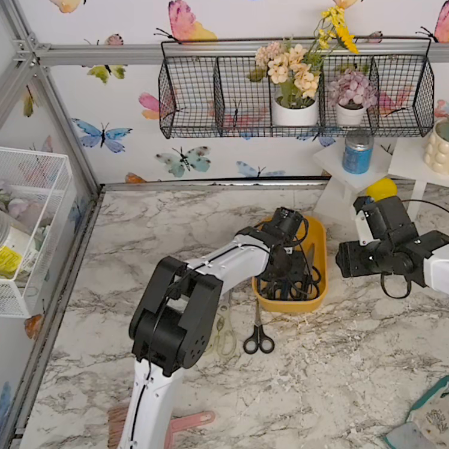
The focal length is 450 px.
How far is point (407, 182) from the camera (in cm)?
107.4
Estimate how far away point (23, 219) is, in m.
0.778
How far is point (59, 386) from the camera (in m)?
0.892
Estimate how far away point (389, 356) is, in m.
0.935
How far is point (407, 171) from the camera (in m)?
0.959
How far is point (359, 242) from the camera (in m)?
0.838
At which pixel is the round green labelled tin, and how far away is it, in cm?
(0, 242), 64.5 cm
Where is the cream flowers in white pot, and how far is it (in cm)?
(293, 74), 82.2 cm
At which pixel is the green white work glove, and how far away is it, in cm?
(431, 425), 82.8 cm
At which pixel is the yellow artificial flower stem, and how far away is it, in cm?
(334, 26), 83.3 cm
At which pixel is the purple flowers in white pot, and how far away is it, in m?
(351, 92), 0.896 m
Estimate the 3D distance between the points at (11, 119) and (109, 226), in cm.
37.0
